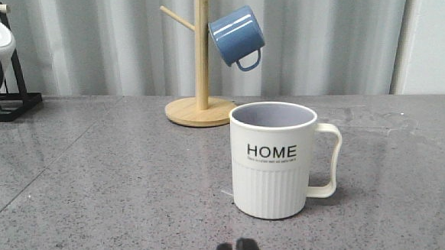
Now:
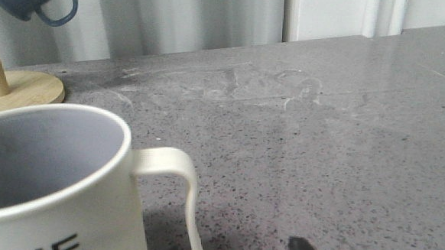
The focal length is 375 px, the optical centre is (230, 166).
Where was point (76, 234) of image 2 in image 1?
[296, 145]
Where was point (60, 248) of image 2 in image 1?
[290, 149]
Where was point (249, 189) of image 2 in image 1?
[359, 171]
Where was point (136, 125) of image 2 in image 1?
hidden
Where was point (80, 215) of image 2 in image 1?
[299, 137]
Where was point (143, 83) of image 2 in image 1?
hidden
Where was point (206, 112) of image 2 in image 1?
hidden
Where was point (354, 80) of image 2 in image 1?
out of view
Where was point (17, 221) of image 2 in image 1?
[282, 132]
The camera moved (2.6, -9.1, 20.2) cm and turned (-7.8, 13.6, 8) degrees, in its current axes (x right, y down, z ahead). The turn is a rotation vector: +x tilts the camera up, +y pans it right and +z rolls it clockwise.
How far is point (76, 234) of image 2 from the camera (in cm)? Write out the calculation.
Same point in image 1: (296, 145)
Lens distortion: small
With the camera's turn undone = (296, 145) rotated by (7.8, -13.6, -8) degrees = (200, 91)
Disparity in y = 91 - 234 = -143 px
Pixels from centre = 91 - 166 = -75 px
Depth = (focal length * move down - pixels from centre * move ahead) / disparity = (375 * (-9.1) - (-75) * 20.2) / (-143) = (-3412.5 - (-1515)) / (-143) = -1897.5 / (-143) = 13.3 cm
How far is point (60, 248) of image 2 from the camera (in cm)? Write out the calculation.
Same point in image 1: (290, 149)
Lens distortion: small
With the camera's turn undone = (290, 149) rotated by (7.8, -13.6, -8) degrees = (194, 95)
Disparity in y = 95 - 248 = -153 px
Pixels from centre = 95 - 166 = -71 px
Depth = (focal length * move down - pixels from centre * move ahead) / disparity = (375 * (-9.1) - (-71) * 20.2) / (-153) = (-3412.5 - (-1434.2)) / (-153) = -1978.3 / (-153) = 12.9 cm
